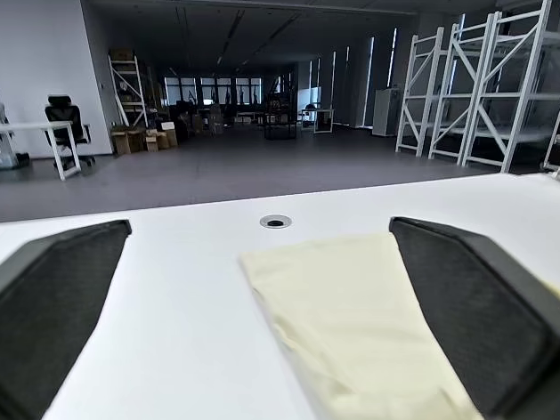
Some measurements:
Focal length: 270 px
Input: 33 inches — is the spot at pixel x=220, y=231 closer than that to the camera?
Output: Yep
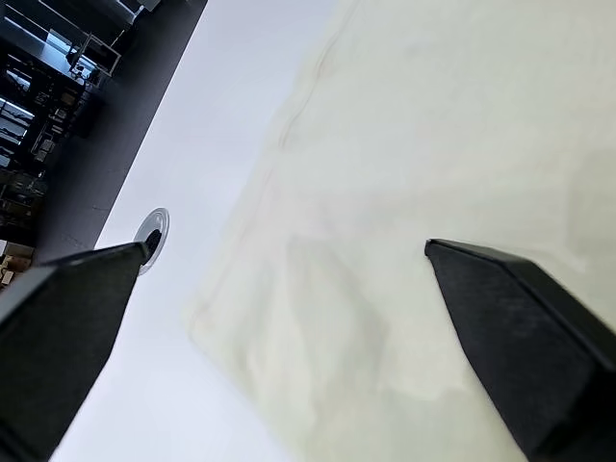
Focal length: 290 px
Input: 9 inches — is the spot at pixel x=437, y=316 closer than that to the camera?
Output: Yep
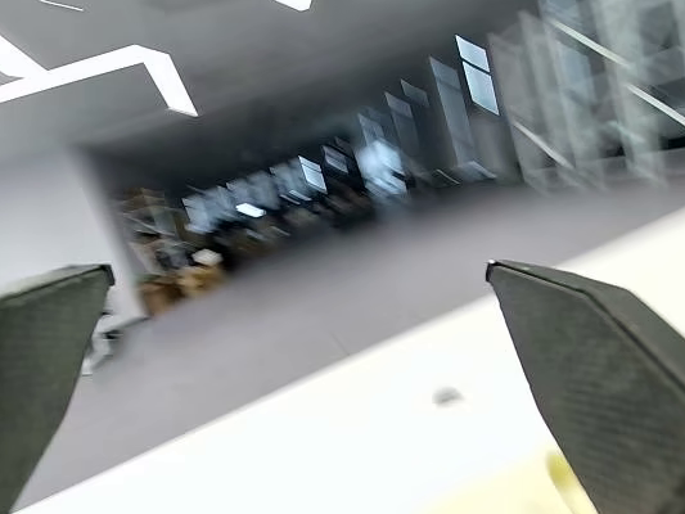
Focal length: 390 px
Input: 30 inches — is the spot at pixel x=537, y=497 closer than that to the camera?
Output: Yep
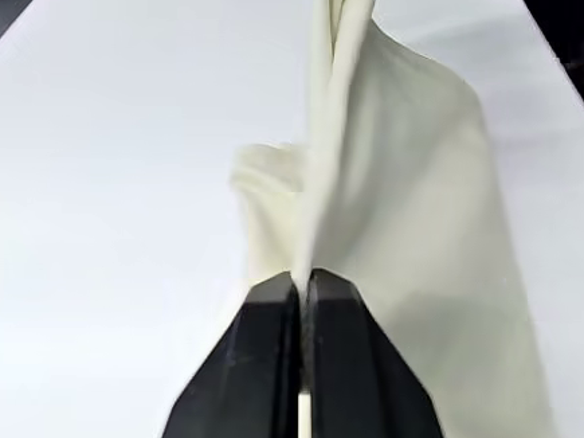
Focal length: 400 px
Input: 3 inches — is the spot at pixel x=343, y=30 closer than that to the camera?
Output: Nope
